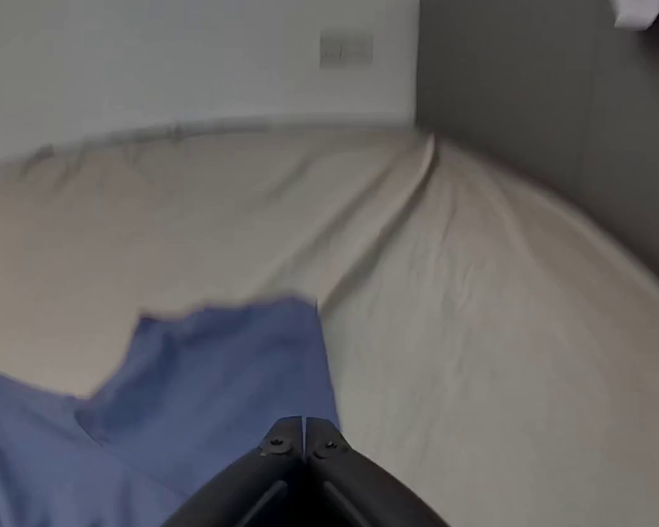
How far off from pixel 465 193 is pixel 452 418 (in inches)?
9.66

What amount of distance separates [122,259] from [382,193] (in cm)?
26.8

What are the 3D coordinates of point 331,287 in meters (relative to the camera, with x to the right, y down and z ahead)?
(0.002, 0.018, 0.266)

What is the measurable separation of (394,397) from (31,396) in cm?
26.2

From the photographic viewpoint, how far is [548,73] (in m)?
0.56

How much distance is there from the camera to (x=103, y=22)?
2.491 feet

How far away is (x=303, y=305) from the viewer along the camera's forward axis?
249 millimetres

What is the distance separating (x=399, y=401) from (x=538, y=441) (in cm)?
9.0

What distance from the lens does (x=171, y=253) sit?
0.31 m

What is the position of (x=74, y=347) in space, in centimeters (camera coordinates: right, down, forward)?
(-20.5, 6.7, 23.4)

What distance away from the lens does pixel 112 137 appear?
0.58 meters

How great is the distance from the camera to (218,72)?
0.97 m

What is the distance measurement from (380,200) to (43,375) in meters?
0.34

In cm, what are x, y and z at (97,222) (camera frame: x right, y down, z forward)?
(-27.5, -5.0, 36.2)

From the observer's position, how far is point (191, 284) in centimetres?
27.8

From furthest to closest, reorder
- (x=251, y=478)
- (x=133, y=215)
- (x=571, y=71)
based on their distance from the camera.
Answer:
(x=571, y=71), (x=133, y=215), (x=251, y=478)

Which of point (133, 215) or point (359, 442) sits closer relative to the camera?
point (359, 442)

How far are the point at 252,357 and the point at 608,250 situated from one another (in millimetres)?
337

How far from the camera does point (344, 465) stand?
7.9 cm

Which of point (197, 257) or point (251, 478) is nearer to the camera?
point (251, 478)

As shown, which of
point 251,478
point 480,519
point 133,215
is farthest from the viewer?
point 133,215

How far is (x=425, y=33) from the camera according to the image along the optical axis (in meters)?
1.00
